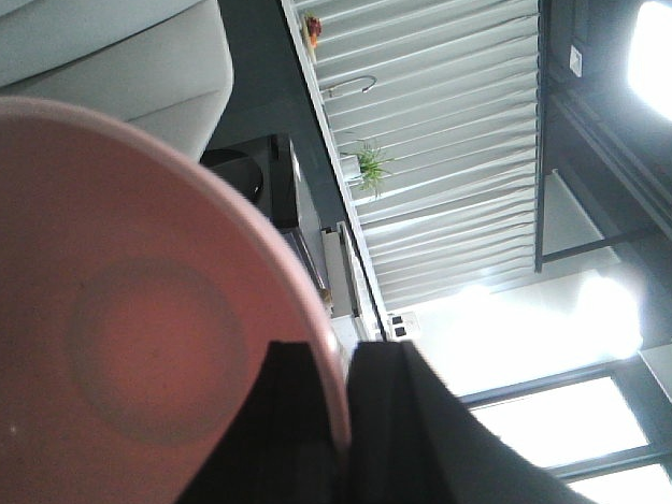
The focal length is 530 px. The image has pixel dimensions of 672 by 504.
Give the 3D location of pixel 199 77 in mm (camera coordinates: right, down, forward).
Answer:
(-280, -358, 1080)

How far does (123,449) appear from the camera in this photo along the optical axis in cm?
16.1

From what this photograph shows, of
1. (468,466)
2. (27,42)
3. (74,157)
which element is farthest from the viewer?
(27,42)

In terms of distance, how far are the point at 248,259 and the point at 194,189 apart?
0.074ft

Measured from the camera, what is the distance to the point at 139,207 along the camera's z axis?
13.6cm

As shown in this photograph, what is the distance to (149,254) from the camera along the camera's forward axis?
0.488 feet

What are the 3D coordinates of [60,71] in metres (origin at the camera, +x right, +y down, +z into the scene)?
(-0.514, -0.338, 0.985)

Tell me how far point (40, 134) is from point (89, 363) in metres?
0.076

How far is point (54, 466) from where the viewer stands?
0.156 m

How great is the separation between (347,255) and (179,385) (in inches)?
89.23

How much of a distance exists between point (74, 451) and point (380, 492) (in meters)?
0.122

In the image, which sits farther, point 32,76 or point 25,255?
point 32,76

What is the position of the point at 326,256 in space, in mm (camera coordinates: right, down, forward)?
(-44, 19, 2398)

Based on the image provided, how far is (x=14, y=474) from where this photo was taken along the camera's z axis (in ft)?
0.502

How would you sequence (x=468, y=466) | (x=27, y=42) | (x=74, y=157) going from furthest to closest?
(x=27, y=42) → (x=74, y=157) → (x=468, y=466)

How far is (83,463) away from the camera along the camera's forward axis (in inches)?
6.22

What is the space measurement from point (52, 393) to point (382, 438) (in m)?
0.122

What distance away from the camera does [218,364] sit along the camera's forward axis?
0.155 meters

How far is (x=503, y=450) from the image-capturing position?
0.076 metres

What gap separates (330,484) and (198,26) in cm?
111.3

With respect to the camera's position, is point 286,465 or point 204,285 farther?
point 204,285

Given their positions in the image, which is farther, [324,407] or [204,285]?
[204,285]

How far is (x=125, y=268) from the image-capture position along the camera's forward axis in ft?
0.500
